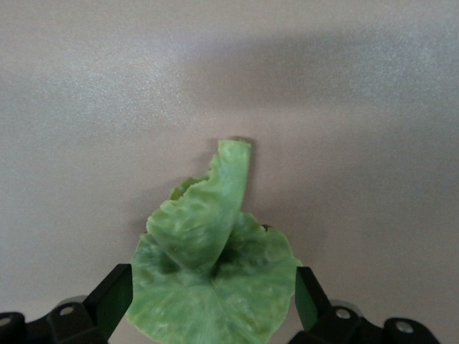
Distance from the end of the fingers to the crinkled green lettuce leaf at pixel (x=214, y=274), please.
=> approx. 1.0cm
